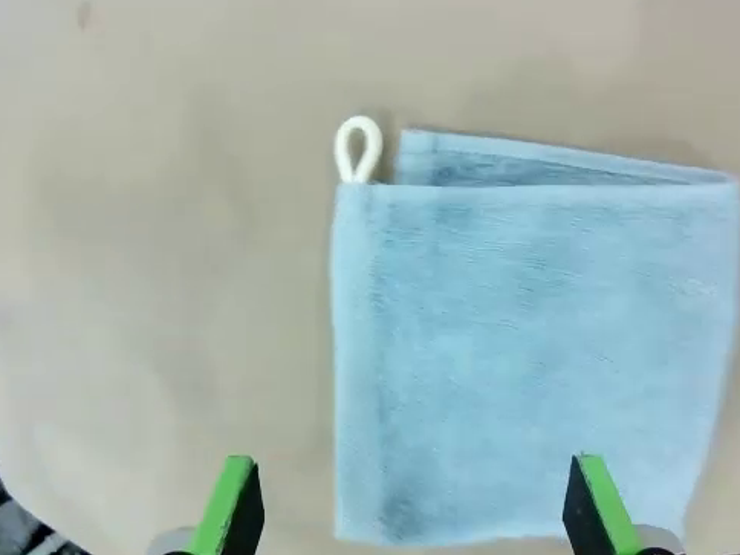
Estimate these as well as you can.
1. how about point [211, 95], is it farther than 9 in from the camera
Yes
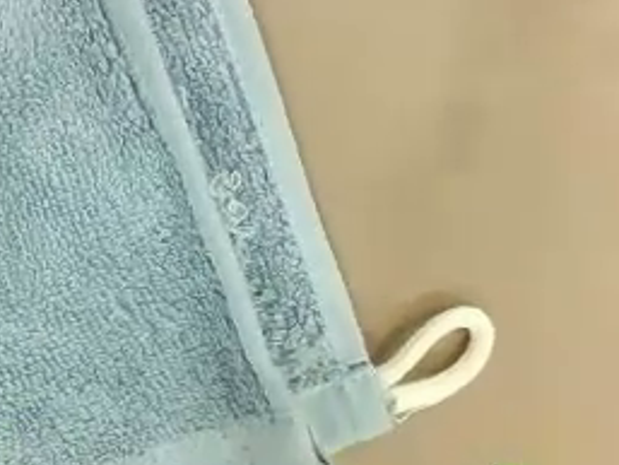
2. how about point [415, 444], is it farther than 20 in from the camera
No
